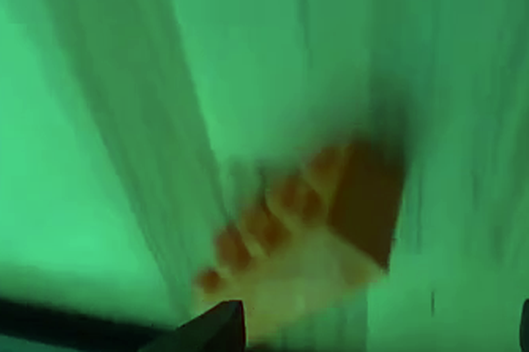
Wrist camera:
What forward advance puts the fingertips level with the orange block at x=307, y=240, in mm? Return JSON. {"answer_mm": 20}
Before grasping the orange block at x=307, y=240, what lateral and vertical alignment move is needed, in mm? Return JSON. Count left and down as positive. {"left_mm": 17, "down_mm": -12}
